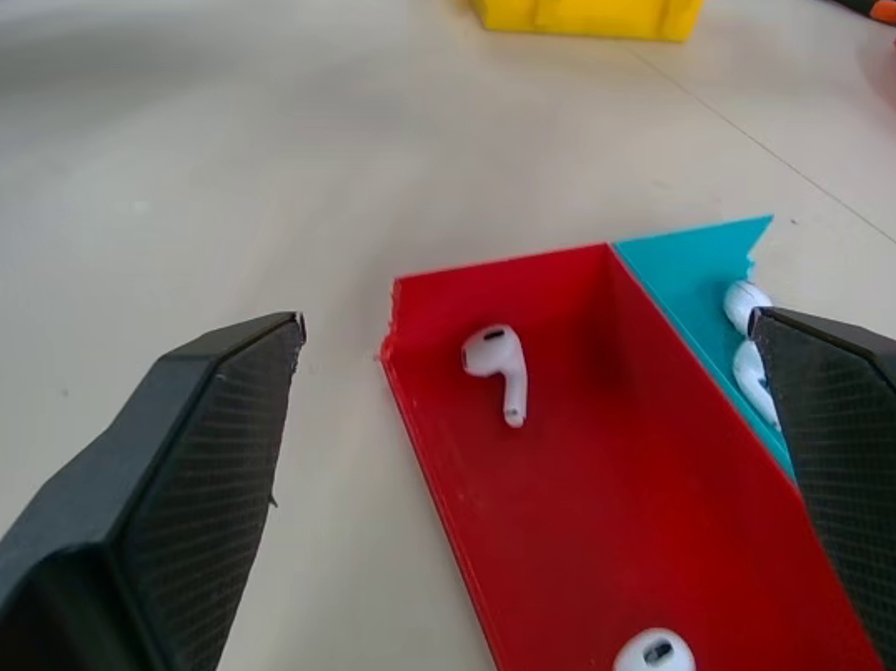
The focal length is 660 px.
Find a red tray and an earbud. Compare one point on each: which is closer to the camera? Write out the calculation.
Red tray: pixel (632, 513), depth ~ 19.3 cm
Earbud: pixel (658, 655), depth ~ 15.7 cm
Comparison: 15.7 < 19.3
Closer to the camera: earbud
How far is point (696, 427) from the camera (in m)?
0.198
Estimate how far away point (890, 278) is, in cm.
30.3
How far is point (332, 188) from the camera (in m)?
0.279
